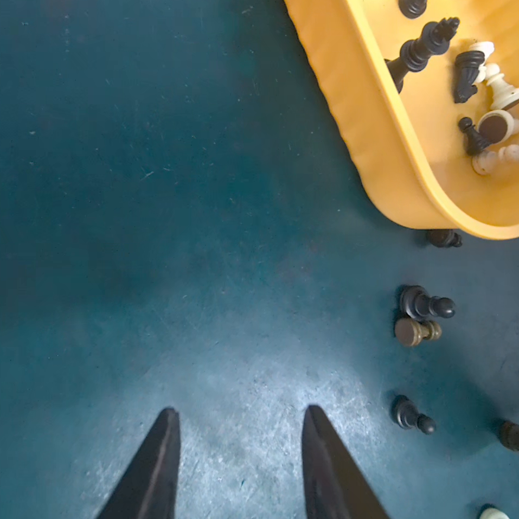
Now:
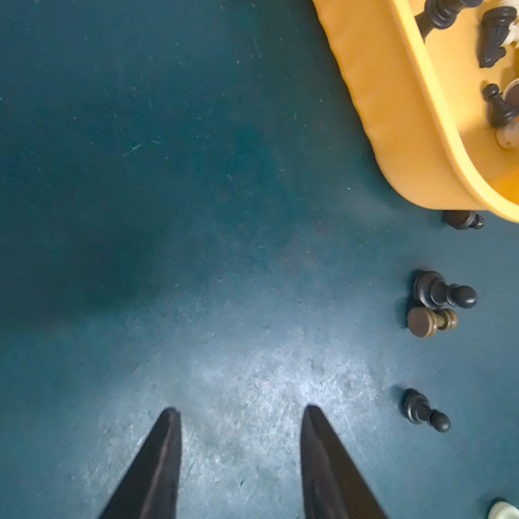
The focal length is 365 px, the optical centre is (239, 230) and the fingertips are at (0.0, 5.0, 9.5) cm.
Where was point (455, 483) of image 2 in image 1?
[446, 488]
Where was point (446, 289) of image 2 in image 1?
[428, 301]
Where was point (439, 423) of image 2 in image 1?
[425, 426]
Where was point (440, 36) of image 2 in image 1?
[415, 77]
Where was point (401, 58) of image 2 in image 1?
[376, 96]
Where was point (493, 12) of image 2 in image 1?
[465, 55]
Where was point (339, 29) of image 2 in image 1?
[326, 71]
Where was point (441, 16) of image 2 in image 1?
[413, 61]
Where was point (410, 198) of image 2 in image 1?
[392, 218]
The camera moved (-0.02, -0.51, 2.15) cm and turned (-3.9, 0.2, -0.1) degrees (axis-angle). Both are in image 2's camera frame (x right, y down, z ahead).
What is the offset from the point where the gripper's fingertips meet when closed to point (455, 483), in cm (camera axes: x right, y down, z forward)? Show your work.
Same point in image 1: (446, 488)
Lens distortion: small
Corrected for the turn = (446, 488) rotated by (3.9, -0.2, 0.1) degrees = (435, 452)
Parallax in y = 452 - 483 = -31 px
Pixels from centre = 452 - 230 = 222 px
Depth = (focal length * move down - pixels from centre * move ahead) / parallax = (365 * (-0.51) - 222 * 2.15) / (-31) = (-186.15 - 477.3) / (-31) = -663.45 / (-31) = 21.4 cm
Right of the camera ≈ 12.7 cm
Down from the camera ≈ 13.9 cm
Offset = (right, down, depth) - fingertips = (12.7, 13.9, 21.4) - (0.0, 5.0, 9.5) = (12.7, 8.9, 11.9) cm
Would the fingertips close on that exact spot? no
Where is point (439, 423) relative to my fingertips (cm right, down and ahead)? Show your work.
Same point in image 1: (425, 426)
Lens distortion: small
Corrected for the turn = (425, 426) rotated by (3.9, -0.2, 0.1) degrees = (417, 395)
Parallax in y = 395 - 423 = -28 px
Pixels from centre = 395 - 230 = 165 px
Depth = (focal length * move down - pixels from centre * move ahead) / parallax = (365 * (-0.51) - 165 * 2.15) / (-28) = (-186.15 - 354.75) / (-28) = -540.9 / (-28) = 19.3 cm
Right of the camera ≈ 10.6 cm
Down from the camera ≈ 9.6 cm
Offset = (right, down, depth) - fingertips = (10.6, 9.6, 19.3) - (0.0, 5.0, 9.5) = (10.6, 4.6, 9.8) cm
Would the fingertips close on that exact spot? no
